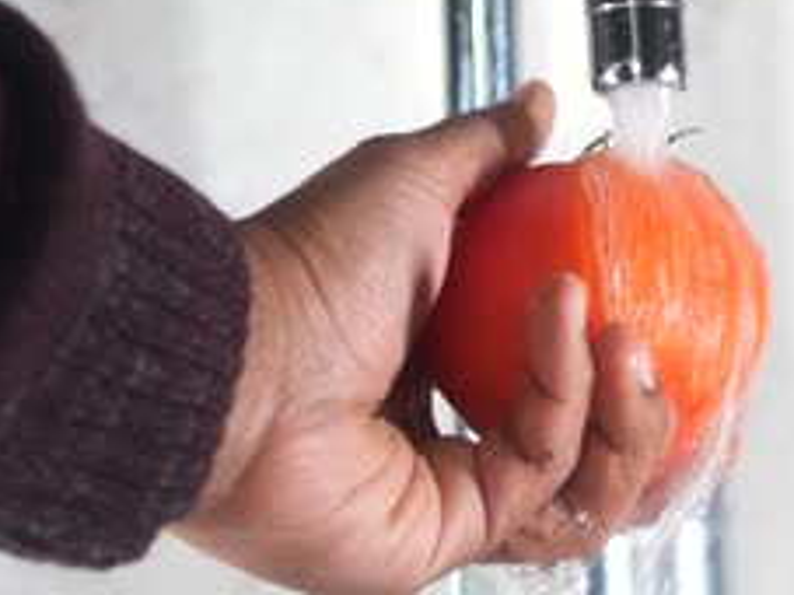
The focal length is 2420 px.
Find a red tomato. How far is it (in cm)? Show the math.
Location: (624, 274)
Edges: (445, 285), (764, 288)
Apparent size = √((764 − 445)² + (288 − 285)²) = 319 px
Real size ≈ 7.9 cm
Distance = focal length × real size ÷ apparent size = 2420 × 7.9 ÷ 319 = 59.9 cm
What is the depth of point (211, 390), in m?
0.537
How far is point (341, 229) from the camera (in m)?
0.595
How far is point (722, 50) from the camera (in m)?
0.838
